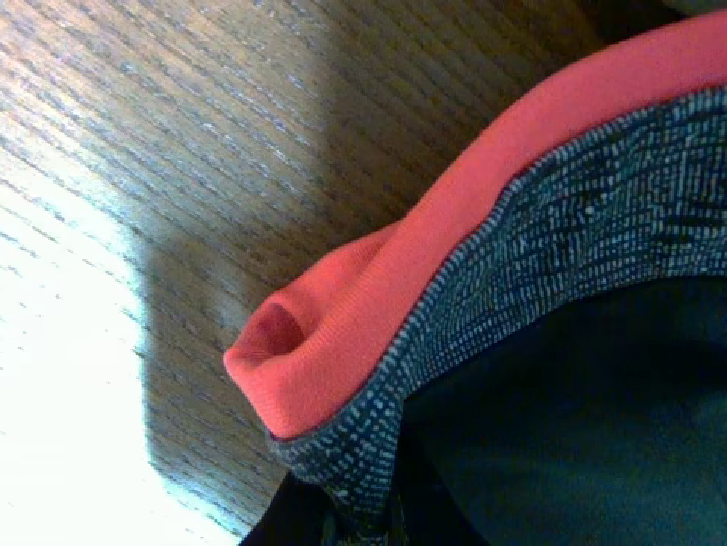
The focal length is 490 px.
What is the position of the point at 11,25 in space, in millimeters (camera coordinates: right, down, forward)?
(-54, -38, 75)

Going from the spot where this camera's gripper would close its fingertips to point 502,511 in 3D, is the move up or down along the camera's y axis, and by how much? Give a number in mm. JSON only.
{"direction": "down", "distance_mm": 19}

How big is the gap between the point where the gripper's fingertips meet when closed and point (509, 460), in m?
0.033

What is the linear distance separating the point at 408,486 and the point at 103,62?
0.080m

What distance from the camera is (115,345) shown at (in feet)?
0.286

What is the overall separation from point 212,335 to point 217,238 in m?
0.018

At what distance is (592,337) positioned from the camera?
10.0 cm

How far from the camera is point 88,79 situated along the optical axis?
7.8 centimetres

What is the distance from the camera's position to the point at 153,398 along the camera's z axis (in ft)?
0.296

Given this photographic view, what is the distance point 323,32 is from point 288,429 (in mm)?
64

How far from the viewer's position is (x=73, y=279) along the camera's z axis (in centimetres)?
8.4

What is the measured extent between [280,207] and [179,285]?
23 millimetres

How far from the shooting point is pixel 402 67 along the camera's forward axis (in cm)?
8.6

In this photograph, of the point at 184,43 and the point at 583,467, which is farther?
the point at 583,467

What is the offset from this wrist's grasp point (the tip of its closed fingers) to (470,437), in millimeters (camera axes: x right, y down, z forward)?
(23, 0, 6)

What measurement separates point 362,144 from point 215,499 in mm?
74

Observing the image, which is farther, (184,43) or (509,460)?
(509,460)

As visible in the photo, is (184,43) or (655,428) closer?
(184,43)

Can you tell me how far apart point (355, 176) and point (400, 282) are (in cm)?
2.9

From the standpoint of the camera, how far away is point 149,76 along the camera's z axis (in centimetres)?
8.0

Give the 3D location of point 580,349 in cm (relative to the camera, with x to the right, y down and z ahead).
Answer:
(4.4, 1.6, 10.0)

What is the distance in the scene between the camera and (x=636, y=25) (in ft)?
0.298

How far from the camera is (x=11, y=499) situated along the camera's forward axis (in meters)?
0.090

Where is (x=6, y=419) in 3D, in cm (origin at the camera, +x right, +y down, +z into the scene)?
(-6.4, 2.6, 8.7)

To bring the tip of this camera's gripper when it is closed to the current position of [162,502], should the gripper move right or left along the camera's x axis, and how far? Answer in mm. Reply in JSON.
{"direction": "left", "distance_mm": 38}
